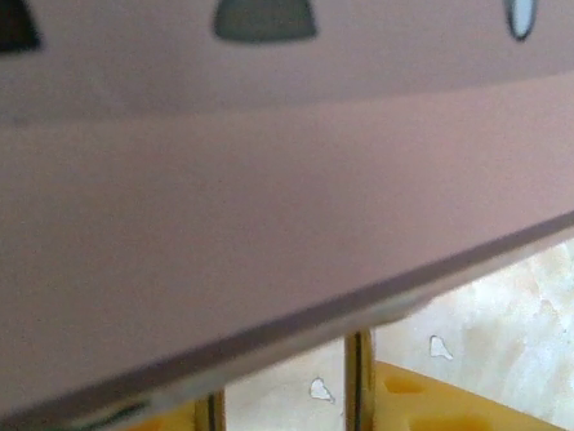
Let me check the distance from the point at (232,425) to the point at (466,345).
(A) 97 mm
(B) 54 mm
Answer: A
In this picture, how far from the camera is the point at (376,423)?
(A) 75 mm
(B) 37 mm
(C) 53 mm
Answer: A
If you measured straight from the point at (419,333) to the point at (504,320) with a ruler, what would you get?
(A) 241 mm
(B) 529 mm
(C) 50 mm
(D) 110 mm
Answer: C
